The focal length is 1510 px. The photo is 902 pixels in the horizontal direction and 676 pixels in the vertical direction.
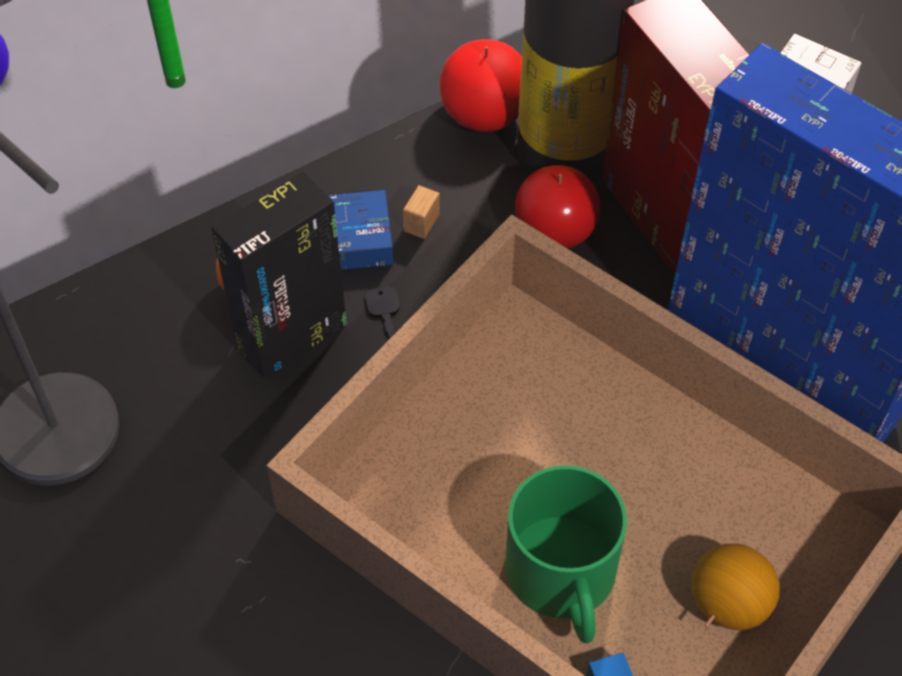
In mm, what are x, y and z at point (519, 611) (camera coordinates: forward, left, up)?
(1131, -51, -205)

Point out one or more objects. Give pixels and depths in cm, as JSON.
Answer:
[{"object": "mug", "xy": [565, 536], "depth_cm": 116.0}, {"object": "block", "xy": [421, 211], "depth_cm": 130.2}]

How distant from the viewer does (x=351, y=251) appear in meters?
1.29

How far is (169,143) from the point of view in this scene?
1.51m

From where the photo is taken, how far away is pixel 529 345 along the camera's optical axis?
126.2 cm

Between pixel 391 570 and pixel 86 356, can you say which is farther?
pixel 86 356

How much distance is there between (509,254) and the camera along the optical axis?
125.3cm

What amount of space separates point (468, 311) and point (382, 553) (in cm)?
24.8

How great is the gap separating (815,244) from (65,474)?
597 millimetres

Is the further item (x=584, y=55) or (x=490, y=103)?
(x=490, y=103)

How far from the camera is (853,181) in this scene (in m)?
0.98

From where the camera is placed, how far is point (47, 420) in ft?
3.93

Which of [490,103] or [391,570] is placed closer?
[391,570]

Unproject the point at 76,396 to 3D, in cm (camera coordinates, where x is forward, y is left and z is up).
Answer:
(122.1, 30.3, -4.7)

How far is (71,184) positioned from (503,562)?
0.61m

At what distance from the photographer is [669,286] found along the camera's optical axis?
129.8 cm

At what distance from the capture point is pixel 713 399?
121.2 cm

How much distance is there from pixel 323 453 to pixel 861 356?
40.7 centimetres
